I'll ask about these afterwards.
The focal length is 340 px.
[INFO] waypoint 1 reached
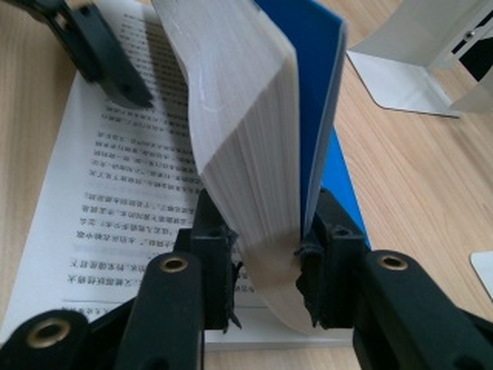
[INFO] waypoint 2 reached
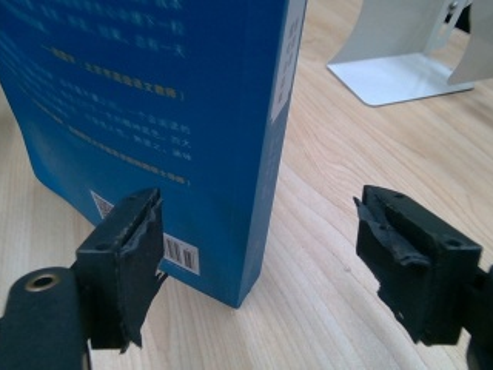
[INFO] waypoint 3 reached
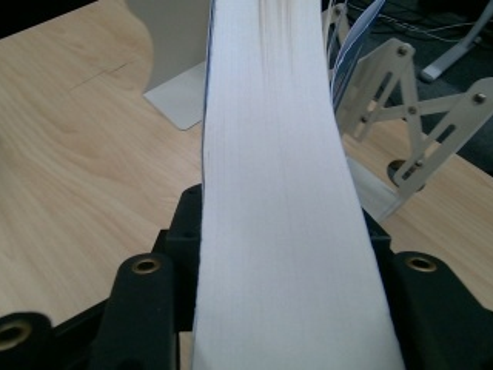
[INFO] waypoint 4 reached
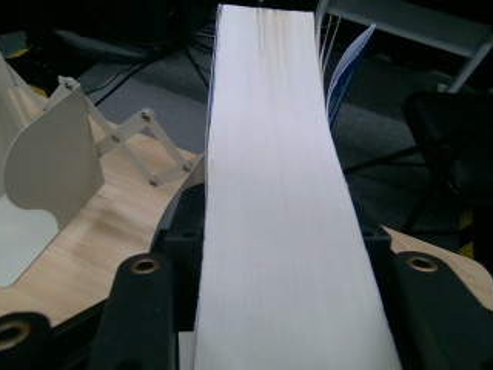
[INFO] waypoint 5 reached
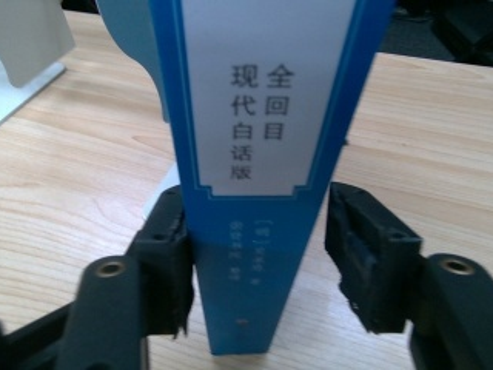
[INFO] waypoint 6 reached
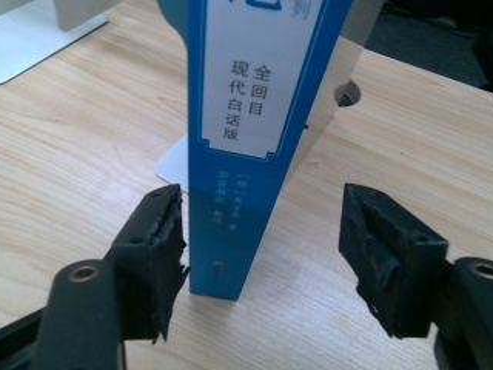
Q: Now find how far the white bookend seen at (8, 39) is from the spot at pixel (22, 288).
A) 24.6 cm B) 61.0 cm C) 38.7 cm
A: A
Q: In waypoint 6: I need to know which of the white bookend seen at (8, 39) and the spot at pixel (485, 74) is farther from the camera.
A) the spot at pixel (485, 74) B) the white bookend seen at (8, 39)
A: A
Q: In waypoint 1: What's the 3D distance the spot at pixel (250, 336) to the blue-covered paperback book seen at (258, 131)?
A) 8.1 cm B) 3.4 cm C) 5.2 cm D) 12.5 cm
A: D
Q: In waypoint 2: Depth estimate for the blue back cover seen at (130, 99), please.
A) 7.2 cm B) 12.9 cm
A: B
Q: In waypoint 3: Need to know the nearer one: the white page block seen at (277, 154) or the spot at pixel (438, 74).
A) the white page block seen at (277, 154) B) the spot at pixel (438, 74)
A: A
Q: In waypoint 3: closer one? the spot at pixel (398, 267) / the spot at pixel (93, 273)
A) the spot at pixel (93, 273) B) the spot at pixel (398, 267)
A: B
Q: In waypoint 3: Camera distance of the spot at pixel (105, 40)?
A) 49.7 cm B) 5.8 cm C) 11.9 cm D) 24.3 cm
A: A
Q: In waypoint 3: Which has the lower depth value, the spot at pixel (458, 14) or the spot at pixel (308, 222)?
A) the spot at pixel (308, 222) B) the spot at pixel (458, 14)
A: A
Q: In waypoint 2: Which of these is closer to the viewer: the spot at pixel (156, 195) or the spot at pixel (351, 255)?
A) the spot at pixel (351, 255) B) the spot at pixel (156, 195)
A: B
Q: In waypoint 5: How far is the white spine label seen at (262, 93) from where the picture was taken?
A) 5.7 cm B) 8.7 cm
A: A
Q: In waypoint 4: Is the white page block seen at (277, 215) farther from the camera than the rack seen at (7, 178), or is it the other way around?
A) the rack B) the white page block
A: A
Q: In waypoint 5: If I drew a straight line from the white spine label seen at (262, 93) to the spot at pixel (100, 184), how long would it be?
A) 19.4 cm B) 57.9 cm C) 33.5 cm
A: A
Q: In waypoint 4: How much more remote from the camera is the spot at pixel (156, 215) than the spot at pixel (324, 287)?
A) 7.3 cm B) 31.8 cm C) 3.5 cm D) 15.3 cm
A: B
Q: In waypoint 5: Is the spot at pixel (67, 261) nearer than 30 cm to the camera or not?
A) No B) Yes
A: B
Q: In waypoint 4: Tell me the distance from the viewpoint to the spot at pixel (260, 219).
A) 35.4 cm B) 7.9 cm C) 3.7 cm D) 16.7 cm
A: B
